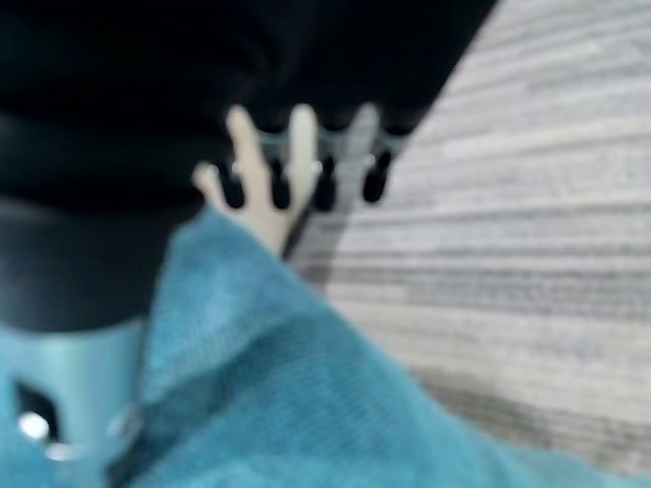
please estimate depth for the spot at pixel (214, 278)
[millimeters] Estimated at 117 millimeters.
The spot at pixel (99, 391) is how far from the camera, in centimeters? It's about 6.4 centimeters away.
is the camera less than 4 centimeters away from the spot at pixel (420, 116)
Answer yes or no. No.
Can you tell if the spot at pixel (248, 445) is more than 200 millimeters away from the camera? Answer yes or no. No.
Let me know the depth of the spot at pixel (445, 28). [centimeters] About 6.5 centimeters.
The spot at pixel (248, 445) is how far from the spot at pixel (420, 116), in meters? Around 0.103 meters.
